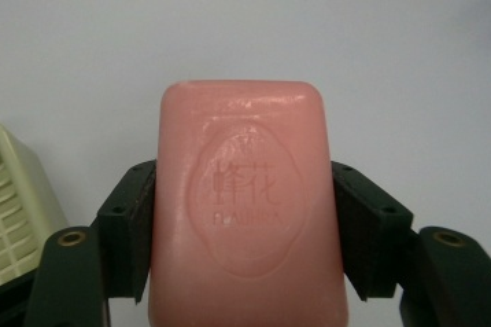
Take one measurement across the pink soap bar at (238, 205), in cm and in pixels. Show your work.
Actual size ≈ 4.6 cm
Edge pixels: (155, 205), (333, 205)
Size in pixels = 333 − 155 = 178 px
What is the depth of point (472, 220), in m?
0.178
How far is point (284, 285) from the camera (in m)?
0.069
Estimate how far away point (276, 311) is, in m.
0.068
